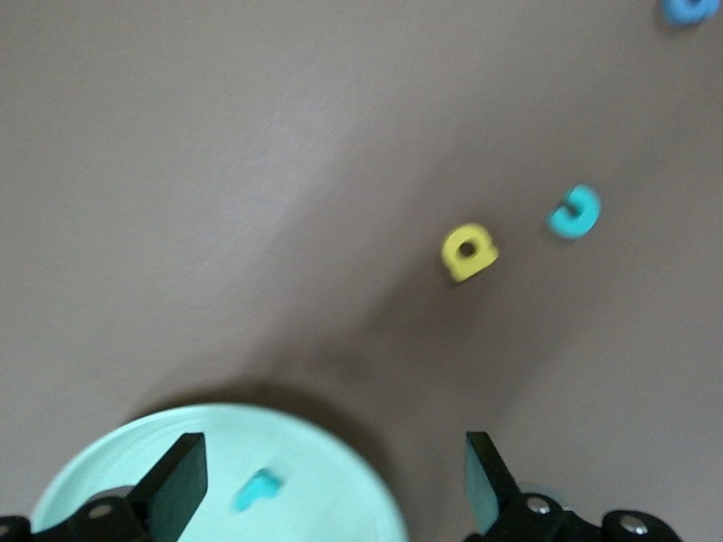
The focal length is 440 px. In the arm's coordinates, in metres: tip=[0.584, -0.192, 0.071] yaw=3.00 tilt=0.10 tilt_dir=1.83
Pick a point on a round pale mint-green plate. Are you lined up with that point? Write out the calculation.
Round pale mint-green plate: pixel (332, 499)
Going straight down, the gripper lands at: (340, 362)
Error right in the picture ≈ -0.007 m
Error up in the picture ≈ -0.078 m
Picture right, in the arm's axes = (cos(yaw), sin(yaw)) = (cos(3.00), sin(3.00)) = (-0.990, 0.141)
Picture up, in the arm's axes = (-sin(yaw), cos(yaw)) = (-0.141, -0.990)
Move = error right * picture right + error up * picture up = -0.007 * (-0.990, 0.141) + (-0.078) * (-0.141, -0.990) = (0.018, 0.076) m
Goal = tip + move = (0.584, -0.192) + (0.018, 0.076) = (0.602, -0.116) m
Distance to move = sqrt(0.018^2 + 0.076^2) = 0.078 m
Lined up (within 0.02 m)? 0.078 >= 0.02, so no
